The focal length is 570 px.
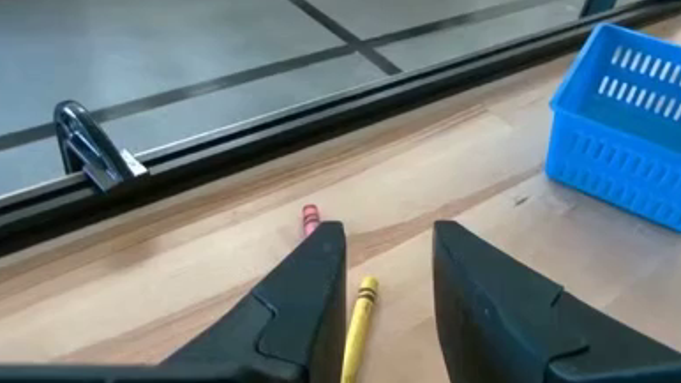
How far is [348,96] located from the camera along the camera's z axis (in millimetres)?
396

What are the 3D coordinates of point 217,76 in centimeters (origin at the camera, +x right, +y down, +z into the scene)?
(-44.2, -41.4, 203.6)

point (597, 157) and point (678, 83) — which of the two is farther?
point (678, 83)

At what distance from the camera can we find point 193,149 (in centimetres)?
34.2

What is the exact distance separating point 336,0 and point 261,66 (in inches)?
28.35

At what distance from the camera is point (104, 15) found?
2.300 meters

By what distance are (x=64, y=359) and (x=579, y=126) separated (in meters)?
0.290

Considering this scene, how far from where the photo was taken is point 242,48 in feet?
7.212

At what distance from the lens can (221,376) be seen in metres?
0.036

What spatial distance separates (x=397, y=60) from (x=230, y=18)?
2.436 ft

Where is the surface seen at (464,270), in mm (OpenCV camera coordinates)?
(18, 12, 86)

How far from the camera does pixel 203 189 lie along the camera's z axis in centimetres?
33.3

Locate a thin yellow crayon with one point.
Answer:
[353,334]

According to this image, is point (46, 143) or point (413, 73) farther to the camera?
point (46, 143)

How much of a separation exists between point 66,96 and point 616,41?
1819 millimetres

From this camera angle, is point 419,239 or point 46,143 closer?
point 419,239

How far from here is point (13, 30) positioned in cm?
214.0

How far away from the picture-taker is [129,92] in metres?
1.906
